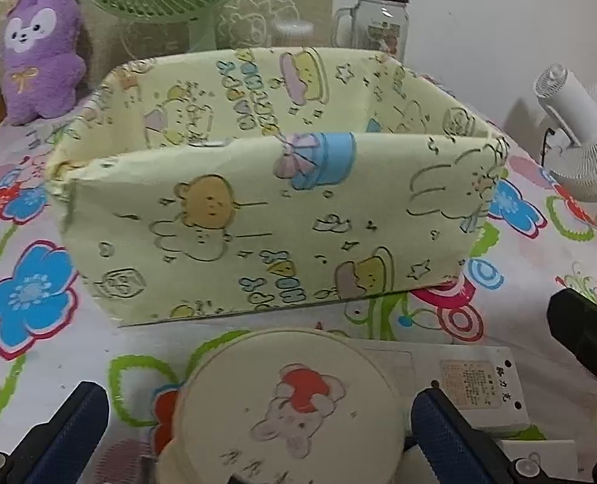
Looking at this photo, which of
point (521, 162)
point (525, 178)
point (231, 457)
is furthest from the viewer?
point (521, 162)

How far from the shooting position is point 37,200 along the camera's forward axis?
0.260 meters

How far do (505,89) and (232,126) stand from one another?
2.294 ft

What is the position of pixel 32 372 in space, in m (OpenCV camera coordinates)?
(-0.141, 0.067, 0.148)

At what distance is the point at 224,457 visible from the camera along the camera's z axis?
0.300 feet

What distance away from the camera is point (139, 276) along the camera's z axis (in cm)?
14.7

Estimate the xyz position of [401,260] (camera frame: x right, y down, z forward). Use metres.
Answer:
(0.051, 0.008, 0.175)

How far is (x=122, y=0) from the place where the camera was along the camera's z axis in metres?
0.281

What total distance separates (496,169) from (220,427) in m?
0.154

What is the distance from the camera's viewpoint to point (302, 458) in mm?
92

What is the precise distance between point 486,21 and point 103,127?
0.719 metres

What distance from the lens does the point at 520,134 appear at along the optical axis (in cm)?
75.3

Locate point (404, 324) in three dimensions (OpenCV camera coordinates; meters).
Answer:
(0.058, 0.043, 0.188)

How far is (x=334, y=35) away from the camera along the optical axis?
529 mm

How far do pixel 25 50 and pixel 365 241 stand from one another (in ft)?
1.634

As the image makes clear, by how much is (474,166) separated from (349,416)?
0.371 ft

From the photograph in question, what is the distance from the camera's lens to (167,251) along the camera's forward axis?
0.142 metres

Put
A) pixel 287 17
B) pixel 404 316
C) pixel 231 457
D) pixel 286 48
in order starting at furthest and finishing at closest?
pixel 287 17 → pixel 286 48 → pixel 404 316 → pixel 231 457

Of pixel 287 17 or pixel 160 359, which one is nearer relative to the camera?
pixel 160 359

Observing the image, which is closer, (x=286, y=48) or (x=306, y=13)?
(x=286, y=48)

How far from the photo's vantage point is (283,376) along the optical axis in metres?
0.115

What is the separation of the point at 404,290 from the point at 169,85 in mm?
204

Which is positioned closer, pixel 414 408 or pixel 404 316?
pixel 414 408
